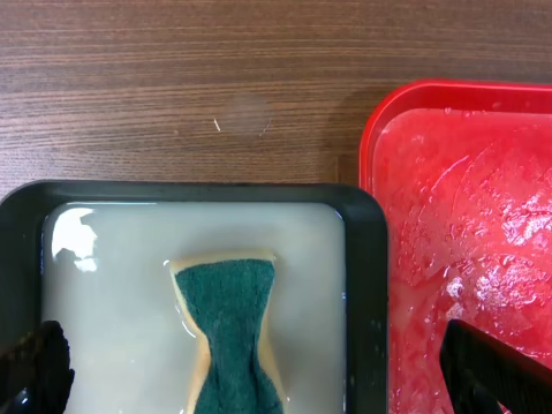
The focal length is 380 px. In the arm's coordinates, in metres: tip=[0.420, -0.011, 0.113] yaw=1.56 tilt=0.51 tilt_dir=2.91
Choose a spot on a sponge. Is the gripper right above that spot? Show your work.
Sponge: pixel (222, 281)
Spot straight below the gripper: (231, 284)
Error right in the picture ~ -0.004 m
Error up in the picture ~ 0.001 m
Picture right, in the arm's axes = (cos(yaw), sin(yaw)) = (cos(1.56), sin(1.56)) = (0.011, 1.000)
Picture up, in the arm's axes = (-sin(yaw), cos(yaw)) = (-1.000, 0.011)
Move = error right * picture right + error up * picture up = -0.004 * (0.011, 1.000) + 0.001 * (-1.000, 0.011) = (-0.001, -0.004) m
Target = tip + move = (0.420, -0.011) + (-0.001, -0.004) = (0.419, -0.015) m
Distance to move = sqrt((-0.001)**2 + (-0.004)**2) = 0.004 m
Lined up (within 0.02 m)? 0.004 < 0.02, so yes
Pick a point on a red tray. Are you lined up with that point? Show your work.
Red tray: pixel (491, 157)
Spot straight below the gripper: (231, 284)
Error right in the picture ~ 0.167 m
Error up in the picture ~ 0.073 m
Picture right, in the arm's axes = (cos(yaw), sin(yaw)) = (cos(1.56), sin(1.56)) = (0.011, 1.000)
Picture up, in the arm's axes = (-sin(yaw), cos(yaw)) = (-1.000, 0.011)
Move = error right * picture right + error up * picture up = 0.167 * (0.011, 1.000) + 0.073 * (-1.000, 0.011) = (-0.071, 0.168) m
Target = tip + move = (0.420, -0.011) + (-0.071, 0.168) = (0.349, 0.157) m
Distance to move = sqrt((-0.071)**2 + 0.168**2) = 0.182 m
Lined up (within 0.02 m)? 0.182 >= 0.02, so no
